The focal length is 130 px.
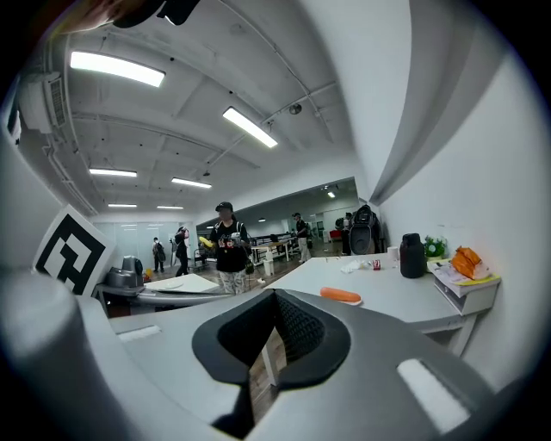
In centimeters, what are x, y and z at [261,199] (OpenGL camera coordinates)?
(-46.1, 69.2, -397.9)

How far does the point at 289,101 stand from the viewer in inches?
66.21

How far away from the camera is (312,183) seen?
3.105 m

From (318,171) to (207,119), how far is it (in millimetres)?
2670

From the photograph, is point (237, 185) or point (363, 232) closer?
point (363, 232)

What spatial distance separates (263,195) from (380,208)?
119.41 inches

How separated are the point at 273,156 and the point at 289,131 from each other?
3.624ft

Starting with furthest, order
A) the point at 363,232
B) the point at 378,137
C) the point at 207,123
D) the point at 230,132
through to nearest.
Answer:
the point at 230,132, the point at 207,123, the point at 363,232, the point at 378,137

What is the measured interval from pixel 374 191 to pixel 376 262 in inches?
54.36

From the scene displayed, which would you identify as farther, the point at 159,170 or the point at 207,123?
the point at 159,170

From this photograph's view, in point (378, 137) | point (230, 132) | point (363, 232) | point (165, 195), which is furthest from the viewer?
point (165, 195)

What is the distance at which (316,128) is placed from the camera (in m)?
2.456

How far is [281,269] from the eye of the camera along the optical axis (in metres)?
3.658

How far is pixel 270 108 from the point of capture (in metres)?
1.807

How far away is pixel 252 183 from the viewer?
4.157 meters

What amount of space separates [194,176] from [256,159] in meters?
2.425

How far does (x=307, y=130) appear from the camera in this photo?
2.497m

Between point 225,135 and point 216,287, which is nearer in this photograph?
point 216,287

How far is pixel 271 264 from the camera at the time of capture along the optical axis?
3.191 meters

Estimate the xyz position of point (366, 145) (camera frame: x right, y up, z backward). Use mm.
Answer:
(1101, 937, -1268)

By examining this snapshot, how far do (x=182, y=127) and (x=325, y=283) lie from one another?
10.853ft

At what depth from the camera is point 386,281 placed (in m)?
0.499

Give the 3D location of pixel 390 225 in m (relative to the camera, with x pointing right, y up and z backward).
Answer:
(1.615, -0.050, -1.493)
